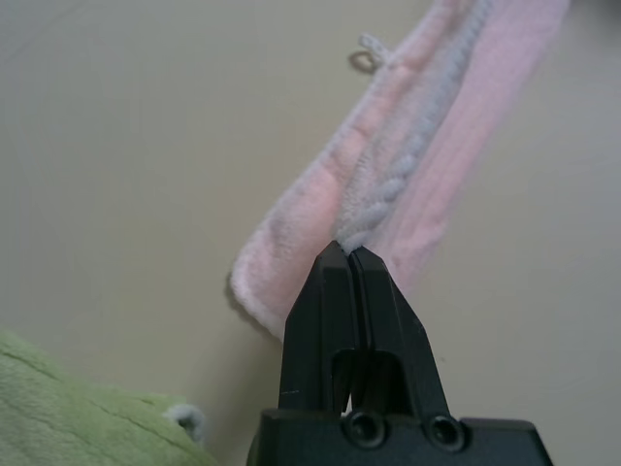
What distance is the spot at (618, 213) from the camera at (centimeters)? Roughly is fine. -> 24
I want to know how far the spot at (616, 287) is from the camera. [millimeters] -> 221
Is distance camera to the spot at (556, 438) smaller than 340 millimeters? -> Yes.
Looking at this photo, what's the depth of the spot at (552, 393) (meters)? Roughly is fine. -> 0.20
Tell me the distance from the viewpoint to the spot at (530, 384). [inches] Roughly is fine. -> 8
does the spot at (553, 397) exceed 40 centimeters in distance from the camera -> No.
